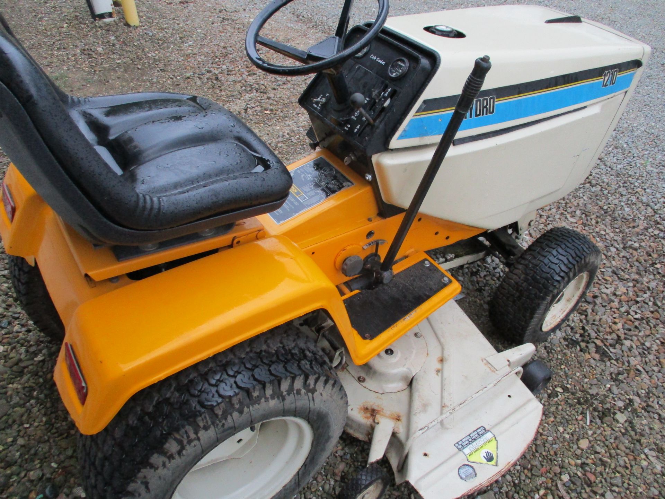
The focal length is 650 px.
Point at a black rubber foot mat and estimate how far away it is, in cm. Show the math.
Position in the image: (394, 299)
Endpoints: (352, 324), (442, 272)
Span in the image = √((442 - 352)² + (324 - 272)²) = 104 px
True span ≈ 23.6 cm
Depth = focal length × true span / span in the image = 650 × 23.6 / 104 = 147.5 cm
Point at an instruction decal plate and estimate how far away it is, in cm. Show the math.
Position in the image: (310, 188)
Endpoints: (272, 218), (336, 168)
Span in the image = √((336 - 272)² + (218 - 168)²) = 81 px
True span ≈ 17.2 cm
Depth = focal length × true span / span in the image = 650 × 17.2 / 81 = 138.0 cm
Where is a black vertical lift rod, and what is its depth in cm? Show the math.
Position in the image: (437, 161)
Endpoints: (379, 281), (487, 55)
Span in the image = √((487 - 379)² + (281 - 55)²) = 250 px
True span ≈ 45.4 cm
Depth = focal length × true span / span in the image = 650 × 45.4 / 250 = 118.0 cm
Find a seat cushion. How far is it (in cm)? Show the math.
Position in the image: (182, 156)
Endpoints: (70, 114), (286, 195)
Span in the image = √((286 - 70)² + (195 - 114)²) = 231 px
True span ≈ 40.5 cm
Depth = focal length × true span / span in the image = 650 × 40.5 / 231 = 114.0 cm
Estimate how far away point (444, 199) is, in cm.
140.2
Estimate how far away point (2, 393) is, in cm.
146.8
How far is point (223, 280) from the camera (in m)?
1.08
